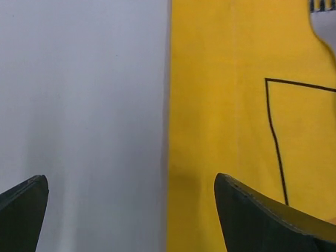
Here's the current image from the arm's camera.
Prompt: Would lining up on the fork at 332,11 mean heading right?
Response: yep

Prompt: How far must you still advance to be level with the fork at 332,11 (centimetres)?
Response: 10.5 centimetres

